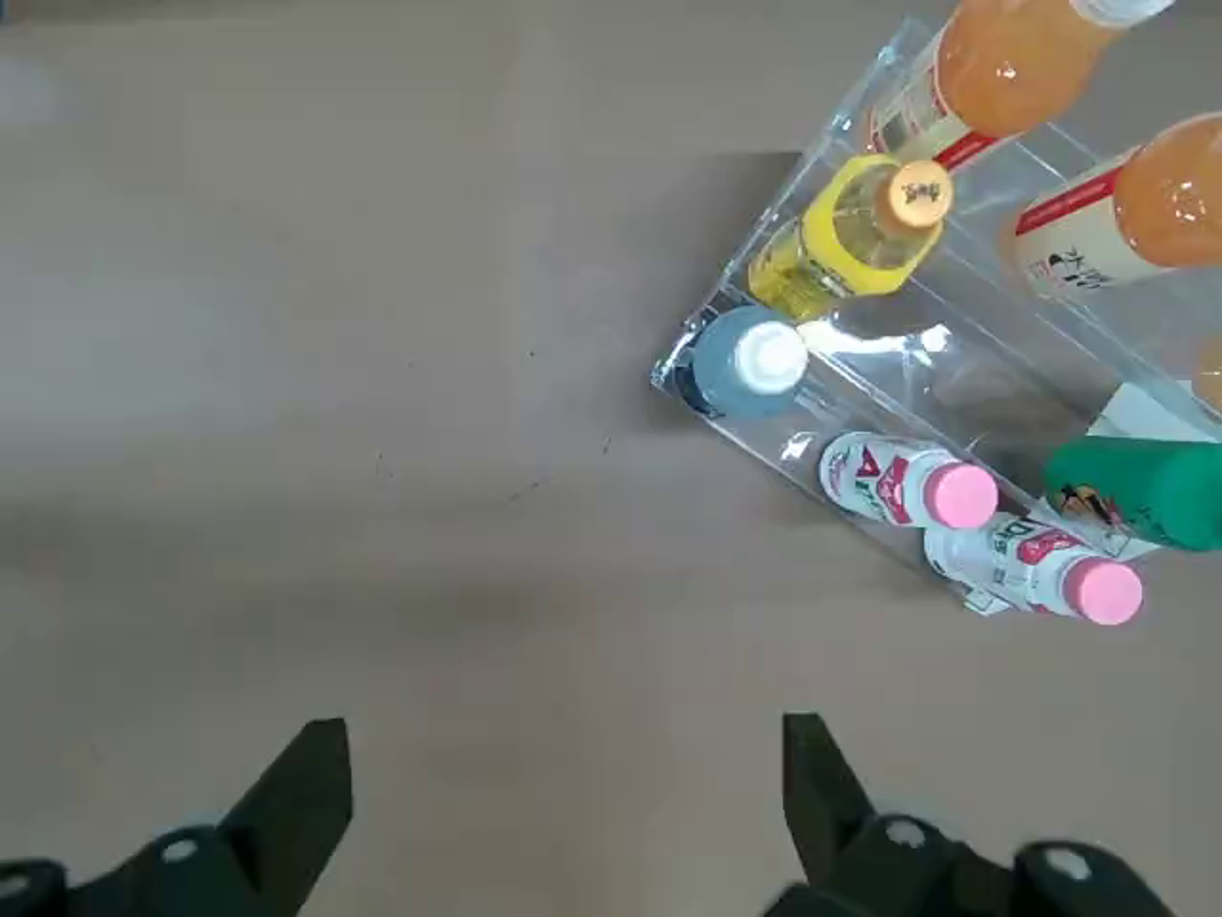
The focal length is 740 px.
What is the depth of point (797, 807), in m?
0.128
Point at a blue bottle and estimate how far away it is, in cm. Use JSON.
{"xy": [749, 358], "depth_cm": 40.7}
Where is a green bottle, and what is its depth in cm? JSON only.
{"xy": [1152, 488], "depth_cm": 43.4}
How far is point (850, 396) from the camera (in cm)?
56.9
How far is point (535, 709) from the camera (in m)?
0.647
